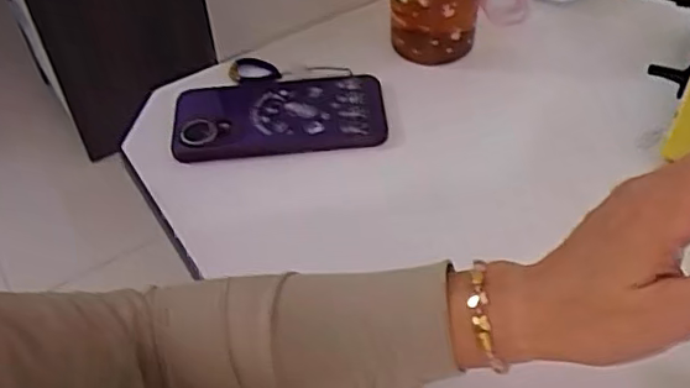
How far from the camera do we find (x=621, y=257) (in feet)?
1.01

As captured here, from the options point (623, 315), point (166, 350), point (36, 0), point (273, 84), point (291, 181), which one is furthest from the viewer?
point (36, 0)

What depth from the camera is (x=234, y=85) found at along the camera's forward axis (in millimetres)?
593

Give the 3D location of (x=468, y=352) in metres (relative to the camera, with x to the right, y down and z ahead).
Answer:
(0.059, 0.076, 0.344)

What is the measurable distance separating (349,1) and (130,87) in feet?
3.44

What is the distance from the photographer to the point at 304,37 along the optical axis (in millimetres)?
663

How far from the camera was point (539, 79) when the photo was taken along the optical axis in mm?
592

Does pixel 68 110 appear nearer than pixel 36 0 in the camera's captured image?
No

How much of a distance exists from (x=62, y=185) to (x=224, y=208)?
1251 millimetres

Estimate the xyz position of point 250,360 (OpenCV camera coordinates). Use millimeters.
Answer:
(-49, 86, 371)

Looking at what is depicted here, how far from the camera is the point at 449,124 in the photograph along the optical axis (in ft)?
1.79

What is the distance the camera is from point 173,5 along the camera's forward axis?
56.94 inches

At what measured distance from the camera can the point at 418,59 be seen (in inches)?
24.04

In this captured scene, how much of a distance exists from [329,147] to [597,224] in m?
0.25

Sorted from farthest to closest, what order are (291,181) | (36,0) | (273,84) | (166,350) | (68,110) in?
(68,110)
(36,0)
(273,84)
(291,181)
(166,350)

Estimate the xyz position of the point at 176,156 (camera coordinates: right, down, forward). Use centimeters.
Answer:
(-12.6, -2.8, 53.8)

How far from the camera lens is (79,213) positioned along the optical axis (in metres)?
1.64

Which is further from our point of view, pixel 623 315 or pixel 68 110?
pixel 68 110

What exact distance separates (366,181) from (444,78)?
0.13 meters

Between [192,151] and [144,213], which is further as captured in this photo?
[144,213]

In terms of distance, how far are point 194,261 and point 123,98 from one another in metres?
1.19

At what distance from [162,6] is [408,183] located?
1094 mm

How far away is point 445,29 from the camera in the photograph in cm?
58.1
